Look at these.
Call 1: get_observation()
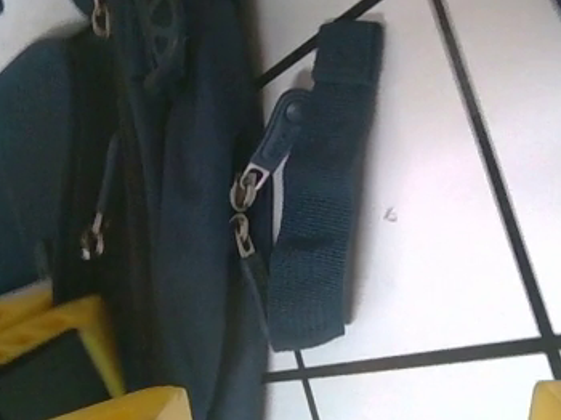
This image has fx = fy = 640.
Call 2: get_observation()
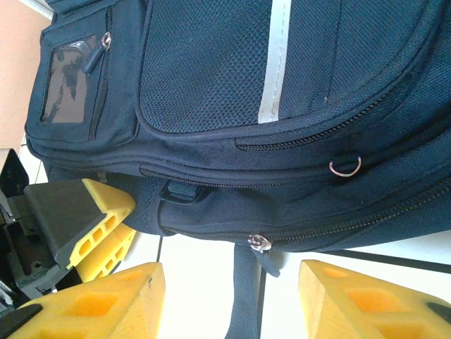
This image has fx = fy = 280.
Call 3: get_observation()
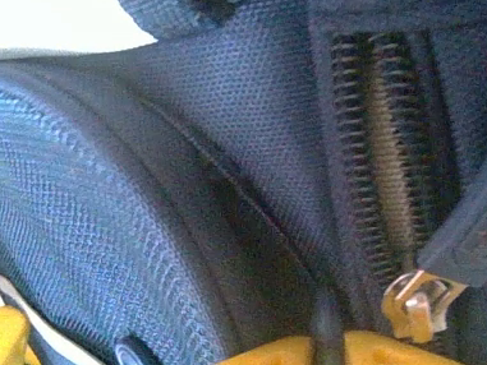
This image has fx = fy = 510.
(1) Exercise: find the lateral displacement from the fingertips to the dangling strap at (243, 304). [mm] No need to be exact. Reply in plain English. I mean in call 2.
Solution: The lateral move that lines the hand up with the dangling strap at (243, 304) is 9 mm right.
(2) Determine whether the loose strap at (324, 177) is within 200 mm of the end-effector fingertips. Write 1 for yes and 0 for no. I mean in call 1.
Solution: 1
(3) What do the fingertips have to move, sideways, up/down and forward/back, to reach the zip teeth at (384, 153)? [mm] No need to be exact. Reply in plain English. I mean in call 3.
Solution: The displacement from the fingertips to the zip teeth at (384, 153) in the end-effector frame is 8 mm right, 41 mm up and 0 mm back.
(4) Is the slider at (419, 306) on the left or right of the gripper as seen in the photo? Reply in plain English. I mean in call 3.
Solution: With the gripper as reference, the slider at (419, 306) sits to the right.
